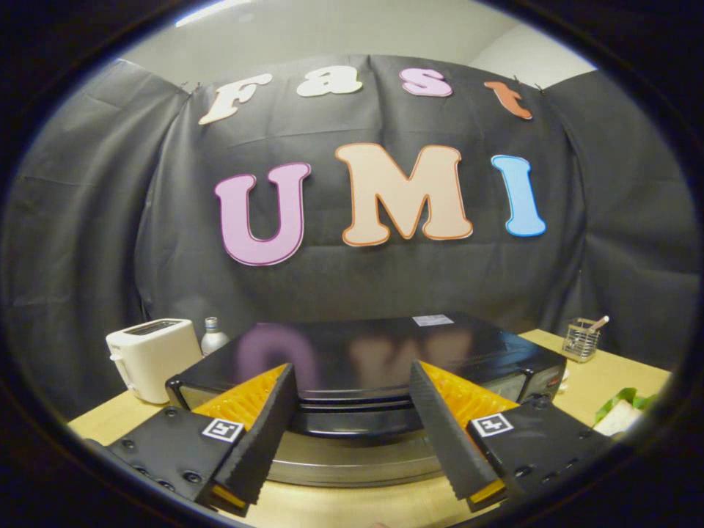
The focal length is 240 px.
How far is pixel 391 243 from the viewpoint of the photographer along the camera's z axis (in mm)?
614

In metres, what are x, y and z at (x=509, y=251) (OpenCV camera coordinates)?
(0.470, -0.047, 0.610)

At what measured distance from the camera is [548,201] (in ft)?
1.988

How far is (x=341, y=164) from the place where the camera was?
60.8cm

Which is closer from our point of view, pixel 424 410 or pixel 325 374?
pixel 424 410

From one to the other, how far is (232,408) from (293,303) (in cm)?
55.4

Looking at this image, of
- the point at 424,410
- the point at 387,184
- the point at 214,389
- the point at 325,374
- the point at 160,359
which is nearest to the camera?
the point at 424,410

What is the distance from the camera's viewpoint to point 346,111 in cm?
61.1

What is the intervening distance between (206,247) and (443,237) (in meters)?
0.680

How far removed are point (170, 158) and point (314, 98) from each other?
57.7 centimetres

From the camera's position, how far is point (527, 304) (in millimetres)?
612

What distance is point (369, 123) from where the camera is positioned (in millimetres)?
609

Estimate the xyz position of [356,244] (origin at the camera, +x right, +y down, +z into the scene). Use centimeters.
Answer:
(1.2, -5.7, 61.1)

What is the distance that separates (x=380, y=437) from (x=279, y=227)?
23.67 inches

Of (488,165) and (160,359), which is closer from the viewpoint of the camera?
(160,359)

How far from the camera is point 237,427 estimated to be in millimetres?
61

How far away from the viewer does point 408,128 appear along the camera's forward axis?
60.9 cm
